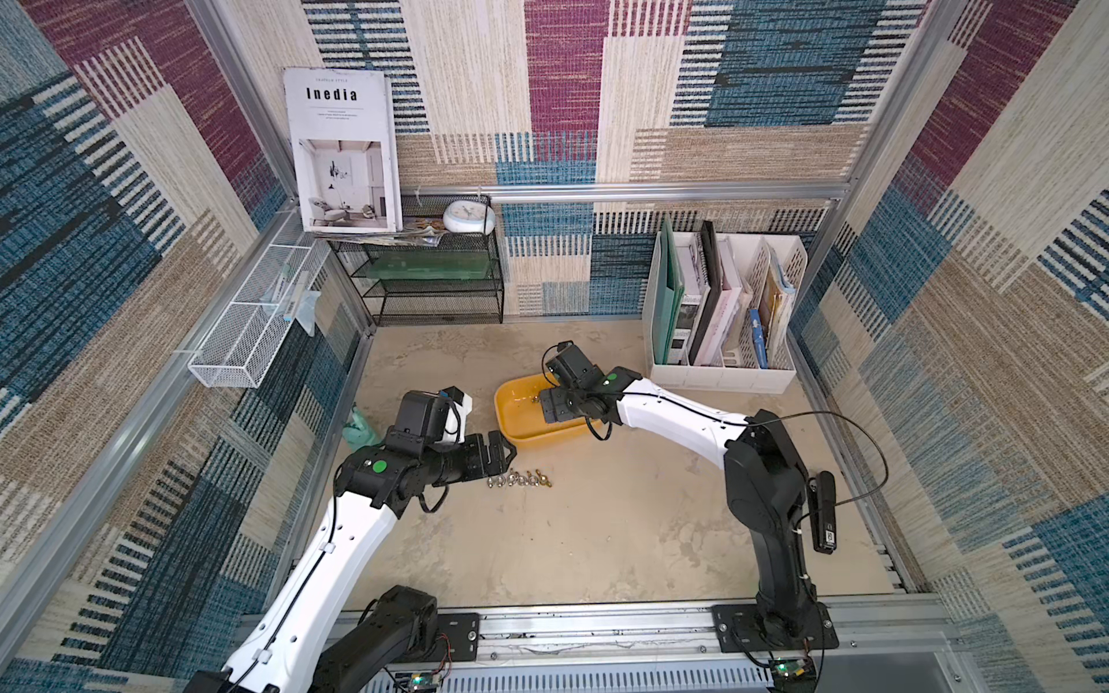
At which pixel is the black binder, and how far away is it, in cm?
(707, 228), 97.2 cm
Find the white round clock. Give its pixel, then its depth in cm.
(459, 215), 91.8 cm
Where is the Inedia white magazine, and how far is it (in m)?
(349, 179), 0.800 m
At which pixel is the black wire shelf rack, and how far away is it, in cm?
(397, 274), 95.1 cm
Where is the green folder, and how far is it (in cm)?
(669, 298), 85.6 cm
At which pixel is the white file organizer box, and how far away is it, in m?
(728, 307), 0.958 m
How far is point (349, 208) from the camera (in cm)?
81.1
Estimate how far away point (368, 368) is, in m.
1.133
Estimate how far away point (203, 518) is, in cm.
69.8
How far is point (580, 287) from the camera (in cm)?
119.9
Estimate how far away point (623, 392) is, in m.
0.647
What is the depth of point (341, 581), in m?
0.432
